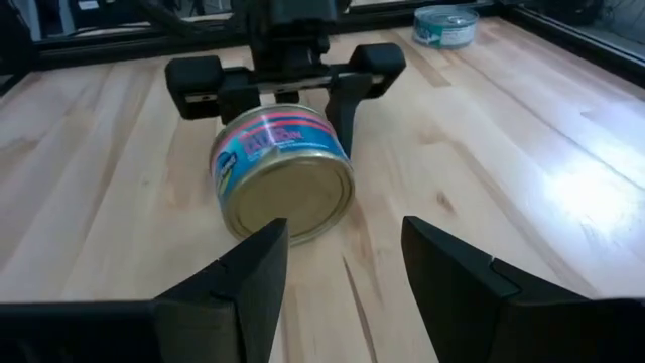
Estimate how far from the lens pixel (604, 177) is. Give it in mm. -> 251mm.
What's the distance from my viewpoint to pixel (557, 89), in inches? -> 14.0in.
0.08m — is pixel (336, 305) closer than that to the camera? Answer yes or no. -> No.
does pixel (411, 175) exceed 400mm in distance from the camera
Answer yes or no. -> No.
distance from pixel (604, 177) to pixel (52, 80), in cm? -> 62.5cm.
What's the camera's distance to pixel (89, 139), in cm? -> 32.7cm.
